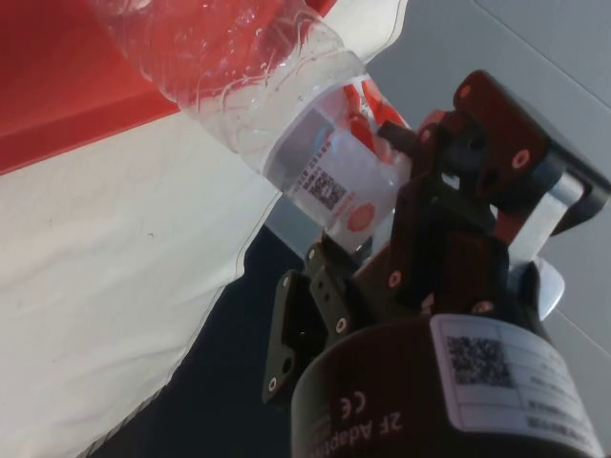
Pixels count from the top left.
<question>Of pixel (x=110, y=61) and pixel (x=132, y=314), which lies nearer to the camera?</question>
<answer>Pixel (x=110, y=61) is nearer.</answer>
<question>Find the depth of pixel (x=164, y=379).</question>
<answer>Depth: 1.085 metres.</answer>
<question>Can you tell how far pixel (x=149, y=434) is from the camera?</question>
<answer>Maybe 1.123 metres.</answer>
